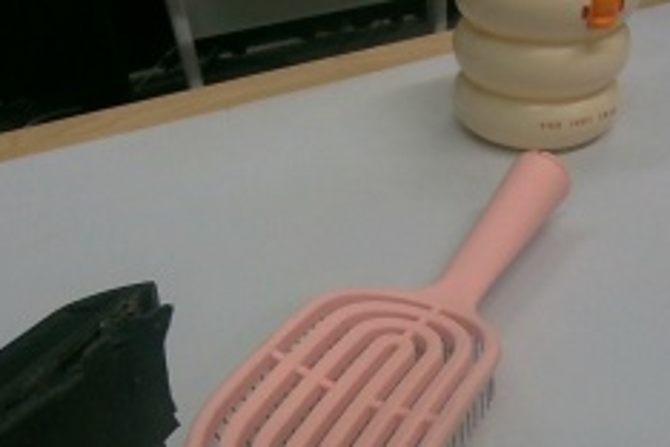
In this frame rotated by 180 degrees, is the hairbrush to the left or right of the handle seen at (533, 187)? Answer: Right.
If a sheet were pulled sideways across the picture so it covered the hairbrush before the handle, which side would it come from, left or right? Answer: Left.
